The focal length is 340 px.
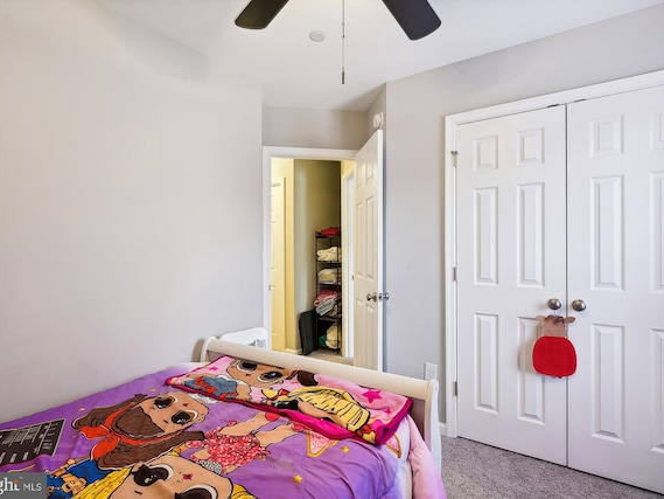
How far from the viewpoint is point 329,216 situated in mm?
4400

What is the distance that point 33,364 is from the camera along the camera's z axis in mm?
1508

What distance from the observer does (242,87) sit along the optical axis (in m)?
2.51

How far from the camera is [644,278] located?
173 cm

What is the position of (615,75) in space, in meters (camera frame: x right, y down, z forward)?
(1.52, -0.93, 1.81)

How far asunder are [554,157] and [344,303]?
8.40ft

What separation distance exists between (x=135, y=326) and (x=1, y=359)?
0.53m

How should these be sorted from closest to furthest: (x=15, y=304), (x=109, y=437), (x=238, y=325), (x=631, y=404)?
(x=109, y=437) < (x=15, y=304) < (x=631, y=404) < (x=238, y=325)

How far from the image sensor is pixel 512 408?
6.83 ft

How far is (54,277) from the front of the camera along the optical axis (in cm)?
157

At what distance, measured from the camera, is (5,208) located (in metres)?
1.43

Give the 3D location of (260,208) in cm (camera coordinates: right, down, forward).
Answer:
(-54, -31, 266)

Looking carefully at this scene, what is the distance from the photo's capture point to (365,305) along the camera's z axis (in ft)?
8.98

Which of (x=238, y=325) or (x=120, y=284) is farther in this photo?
(x=238, y=325)

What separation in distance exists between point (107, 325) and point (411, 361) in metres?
1.89

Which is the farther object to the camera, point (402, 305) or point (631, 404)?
point (402, 305)

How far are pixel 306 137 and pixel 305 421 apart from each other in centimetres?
238

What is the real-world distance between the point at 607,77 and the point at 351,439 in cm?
222

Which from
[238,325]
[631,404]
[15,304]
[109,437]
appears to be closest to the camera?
[109,437]

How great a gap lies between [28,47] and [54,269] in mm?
953

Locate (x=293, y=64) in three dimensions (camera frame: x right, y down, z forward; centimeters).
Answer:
(-26, -125, 234)

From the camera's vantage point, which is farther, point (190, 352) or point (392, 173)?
point (392, 173)

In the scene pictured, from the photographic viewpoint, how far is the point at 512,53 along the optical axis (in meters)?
2.09
